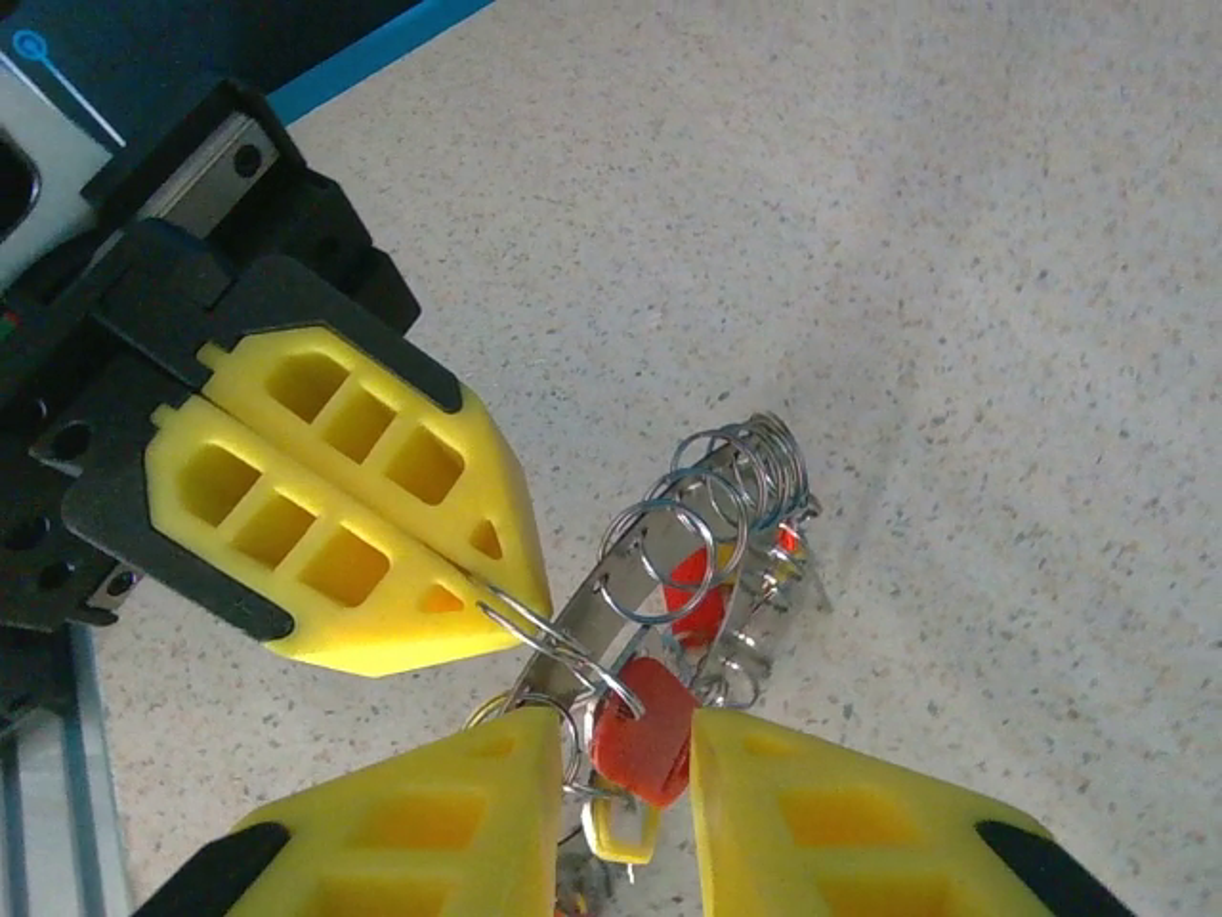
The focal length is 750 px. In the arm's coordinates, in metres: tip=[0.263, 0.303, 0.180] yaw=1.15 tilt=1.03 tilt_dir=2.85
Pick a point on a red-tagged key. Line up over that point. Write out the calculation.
Red-tagged key: pixel (638, 755)
Going straight down, the gripper lands at: (675, 792)
Error right in the picture ≈ -0.006 m
Error up in the picture ≈ 0.005 m
Picture right, in the arm's axes = (cos(yaw), sin(yaw)) = (cos(1.15), sin(1.15)) = (0.408, 0.913)
Picture up, in the arm's axes = (-sin(yaw), cos(yaw)) = (-0.913, 0.408)
Move = error right · picture right + error up · picture up = -0.006 · (0.408, 0.913) + 0.005 · (-0.913, 0.408) = (-0.007, -0.003) m
Target = tip + move = (0.263, 0.303) + (-0.007, -0.003) = (0.256, 0.300) m
Distance to move = √((-0.007)² + (-0.003)²) = 0.008 m
Lined up before the move (within 0.02 m)? 0.008 < 0.02, so yes
